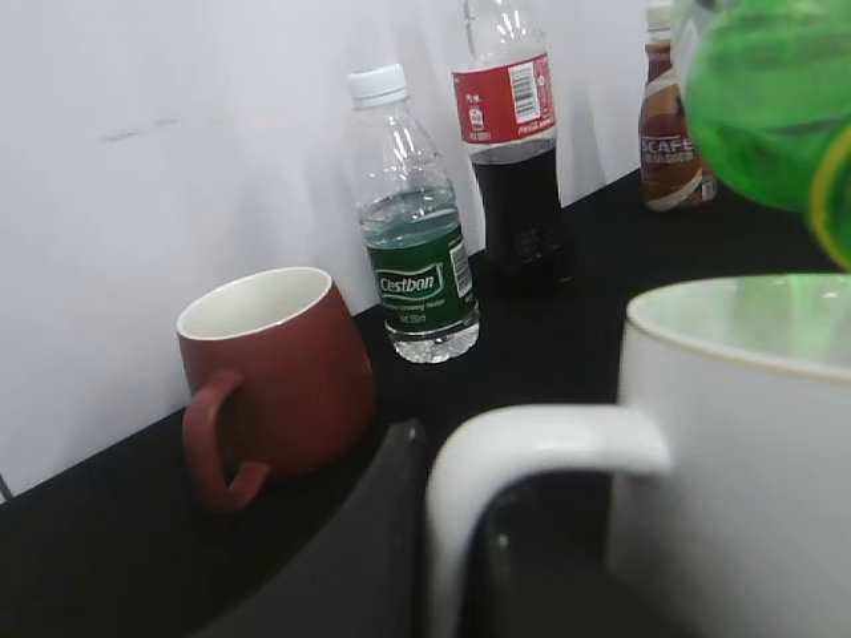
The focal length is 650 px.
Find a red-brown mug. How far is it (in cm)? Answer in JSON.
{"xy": [275, 362], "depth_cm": 16.3}
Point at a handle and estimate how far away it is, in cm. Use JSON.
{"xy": [196, 431], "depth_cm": 15.2}
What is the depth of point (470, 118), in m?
0.218
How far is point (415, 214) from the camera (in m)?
0.201
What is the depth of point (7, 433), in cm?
20.0
